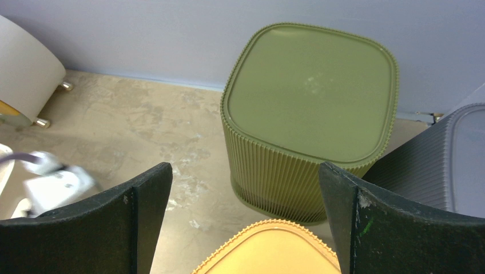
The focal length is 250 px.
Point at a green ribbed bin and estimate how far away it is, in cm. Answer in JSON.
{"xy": [309, 92], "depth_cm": 29.7}
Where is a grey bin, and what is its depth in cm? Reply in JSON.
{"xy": [451, 165], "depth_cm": 24.8}
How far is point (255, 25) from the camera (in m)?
0.487
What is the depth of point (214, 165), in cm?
58.4
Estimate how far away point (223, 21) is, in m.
0.493
